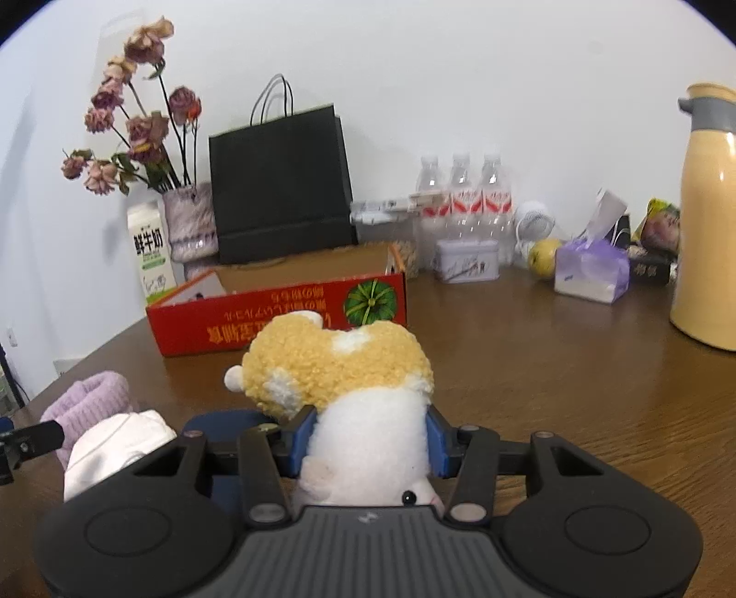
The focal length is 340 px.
> the depth at the point at (521, 486)?
~16.2 cm
> If you stretched a string from the point at (252, 315) straight to the point at (469, 412), how long would it be?
~25.8 cm
> hey which is further back, the point at (484, 367) or the point at (636, 463)
the point at (484, 367)
> What is the distance between the camera and the point at (252, 315)?
~37.3 cm
> How far away does the point at (469, 412) sit from the point where this was shot?
~24.1 cm
> The point at (328, 263) — depth?
~57.6 cm
